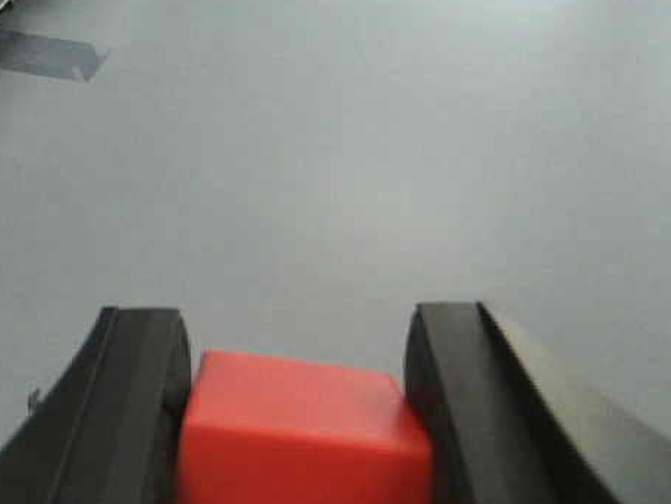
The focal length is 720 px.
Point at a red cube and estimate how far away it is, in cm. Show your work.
Position in the image: (292, 445)
Edges: (181, 442), (429, 442)
Apparent size = 429 − 181 = 248 px
True size ≈ 3.4 cm
Distance from the camera = focal length × true size ÷ apparent size = 720 × 3.4 ÷ 248 = 9.9 cm
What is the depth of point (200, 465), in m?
0.101
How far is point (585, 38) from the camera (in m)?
1.633
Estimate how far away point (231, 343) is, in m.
1.217
